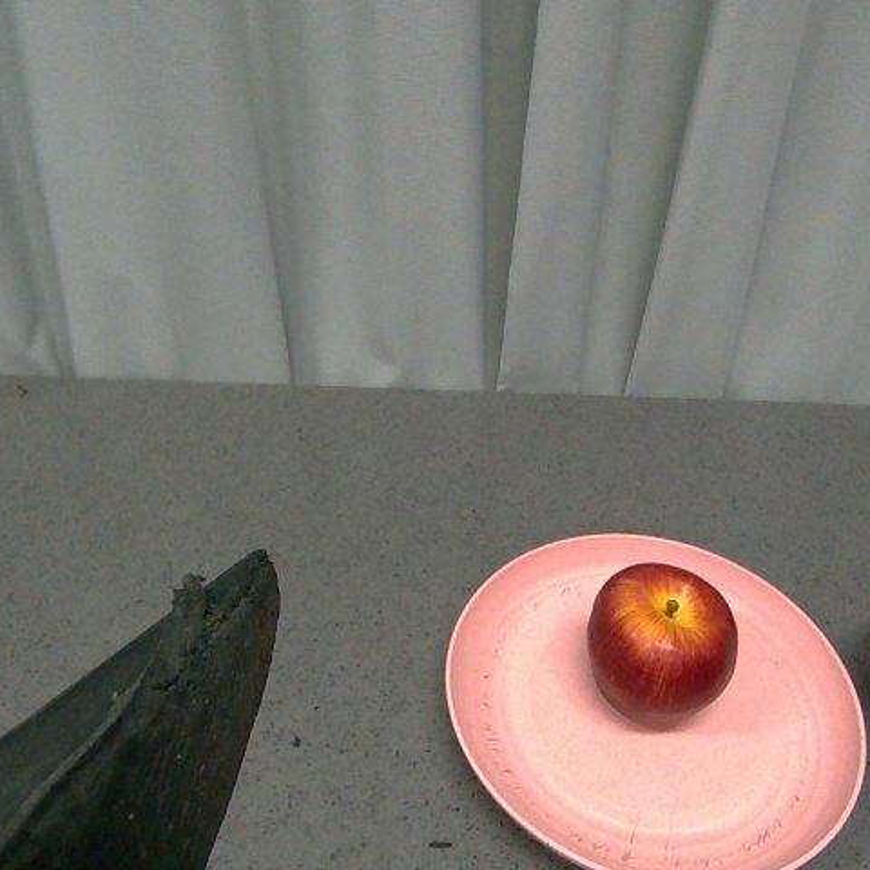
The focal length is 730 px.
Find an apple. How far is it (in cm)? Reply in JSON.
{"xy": [662, 629], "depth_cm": 36.3}
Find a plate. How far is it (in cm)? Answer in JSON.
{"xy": [747, 787], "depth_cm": 36.8}
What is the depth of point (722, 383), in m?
0.711
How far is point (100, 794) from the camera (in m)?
0.063
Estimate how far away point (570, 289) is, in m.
0.648
